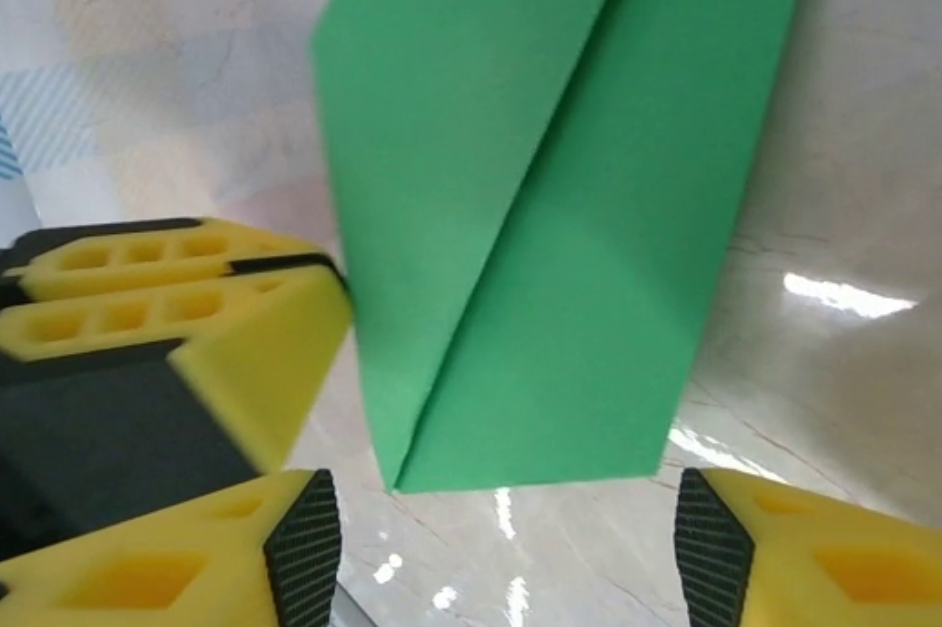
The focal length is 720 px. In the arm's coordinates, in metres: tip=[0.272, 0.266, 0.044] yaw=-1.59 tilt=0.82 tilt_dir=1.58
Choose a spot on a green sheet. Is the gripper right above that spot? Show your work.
Green sheet: pixel (533, 249)
Spot straight below the gripper: (658, 388)
Offset right in the picture: about -0.024 m
Offset up in the picture: about 0.017 m
Picture right, in the arm's axes = (cos(yaw), sin(yaw)) = (cos(-1.59), sin(-1.59)) = (-0.019, -1.000)
Picture up, in the arm's axes = (-sin(yaw), cos(yaw)) = (1.000, -0.019)
Move = offset right * picture right + offset up * picture up = -0.024 * (-0.019, -1.000) + 0.017 * (1.000, -0.019) = (0.017, 0.024) m
New position = tip + move = (0.272, 0.266) + (0.017, 0.024) = (0.289, 0.290) m
Length of the move = sqrt(0.017^2 + 0.024^2) = 0.029 m
Lined up (within 0.02 m)? 0.029 >= 0.02, so no
